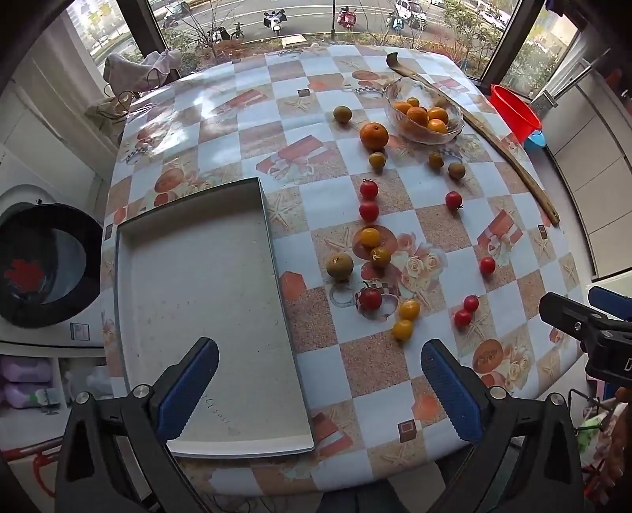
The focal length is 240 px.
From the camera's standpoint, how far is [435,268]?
0.858ft

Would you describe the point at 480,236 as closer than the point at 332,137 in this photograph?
Yes

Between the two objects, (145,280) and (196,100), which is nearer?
(145,280)

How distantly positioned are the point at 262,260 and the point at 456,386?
0.226 meters

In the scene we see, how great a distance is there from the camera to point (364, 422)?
0.221 meters

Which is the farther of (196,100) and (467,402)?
(196,100)

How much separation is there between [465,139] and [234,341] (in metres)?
0.452

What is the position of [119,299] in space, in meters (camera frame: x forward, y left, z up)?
(0.225, 0.244, -0.036)

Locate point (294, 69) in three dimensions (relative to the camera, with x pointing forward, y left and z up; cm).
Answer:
(34.8, 4.5, 38.4)

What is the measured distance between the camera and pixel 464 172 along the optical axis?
0.904 ft

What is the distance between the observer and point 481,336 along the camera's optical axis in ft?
0.792

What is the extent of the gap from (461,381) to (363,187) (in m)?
0.241

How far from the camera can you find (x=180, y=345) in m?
0.235

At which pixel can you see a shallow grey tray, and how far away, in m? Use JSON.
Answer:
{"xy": [198, 276], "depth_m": 0.255}

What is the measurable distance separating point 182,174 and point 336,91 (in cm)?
28.3

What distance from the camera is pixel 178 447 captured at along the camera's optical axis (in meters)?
0.191

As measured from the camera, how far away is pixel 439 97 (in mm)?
285

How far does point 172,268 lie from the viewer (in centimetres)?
25.8
